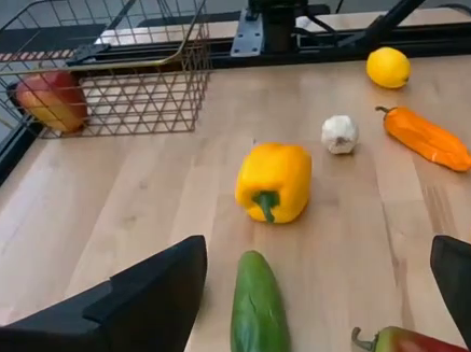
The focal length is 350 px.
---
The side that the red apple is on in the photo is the left.
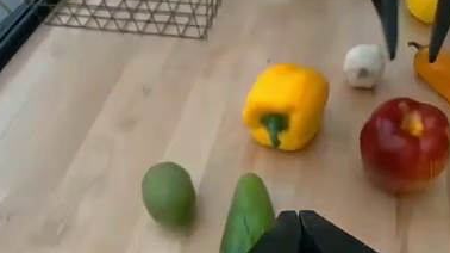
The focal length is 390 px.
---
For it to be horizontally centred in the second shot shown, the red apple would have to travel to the left.
